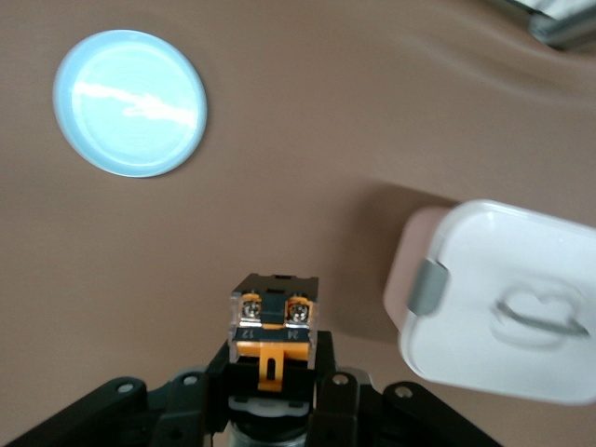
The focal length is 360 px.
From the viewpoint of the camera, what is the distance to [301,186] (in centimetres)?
54.2

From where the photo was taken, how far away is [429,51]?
52.9 cm

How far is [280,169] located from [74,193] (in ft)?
0.959

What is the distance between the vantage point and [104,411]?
0.326 ft

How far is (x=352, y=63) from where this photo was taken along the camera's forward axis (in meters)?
0.517

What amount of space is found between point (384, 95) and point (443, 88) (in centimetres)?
9.4

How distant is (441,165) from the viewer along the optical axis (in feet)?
1.849

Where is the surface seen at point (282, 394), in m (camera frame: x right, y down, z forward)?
(-0.006, 0.056, 0.121)

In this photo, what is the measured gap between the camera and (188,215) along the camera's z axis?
52.8 centimetres

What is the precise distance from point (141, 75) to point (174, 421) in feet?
1.634

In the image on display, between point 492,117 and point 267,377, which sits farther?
point 492,117

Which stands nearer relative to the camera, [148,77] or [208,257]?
[148,77]

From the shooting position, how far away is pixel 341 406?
9.9 centimetres

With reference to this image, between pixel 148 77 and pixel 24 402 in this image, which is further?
pixel 24 402

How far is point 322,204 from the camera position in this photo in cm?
55.1

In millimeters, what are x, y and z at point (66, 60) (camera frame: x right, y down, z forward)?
(-297, -211, 454)

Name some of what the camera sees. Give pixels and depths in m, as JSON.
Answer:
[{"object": "blue plate", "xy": [130, 102], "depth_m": 0.484}, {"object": "switch", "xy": [274, 322], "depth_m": 0.122}]

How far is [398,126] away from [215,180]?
0.284 metres
